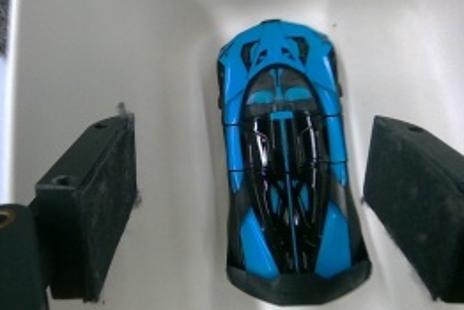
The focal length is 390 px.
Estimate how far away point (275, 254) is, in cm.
18.7
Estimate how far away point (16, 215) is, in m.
0.066
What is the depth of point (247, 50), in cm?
22.2
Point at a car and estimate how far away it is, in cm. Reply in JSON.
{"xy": [298, 263], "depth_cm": 18.4}
